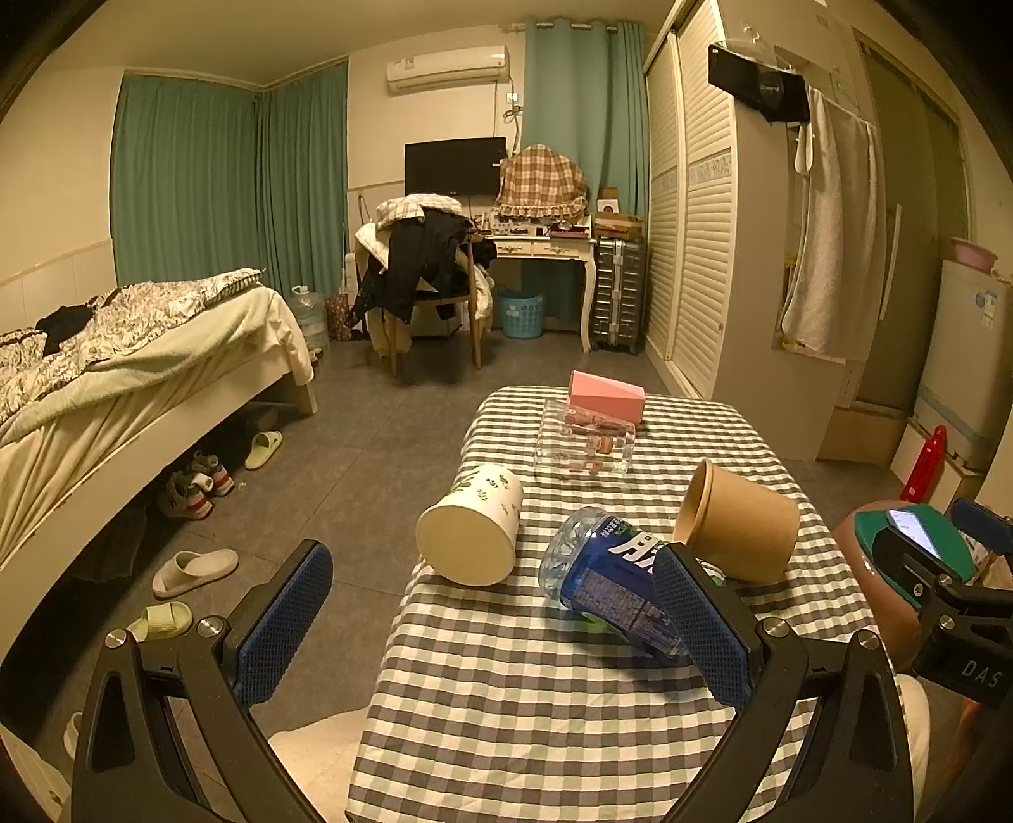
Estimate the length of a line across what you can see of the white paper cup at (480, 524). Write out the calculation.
Actual span ≈ 6.6 cm
Edges: (419, 517), (516, 529)
Span in the image = √((516 − 419)² + (529 − 517)²) = 98 px
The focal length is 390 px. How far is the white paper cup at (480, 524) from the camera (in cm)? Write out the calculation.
Distance = focal length × actual span / span in the image = 390 × 6.6 / 98 = 26.3 cm
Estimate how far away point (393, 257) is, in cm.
149.1
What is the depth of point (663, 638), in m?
0.178
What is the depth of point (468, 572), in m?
0.265
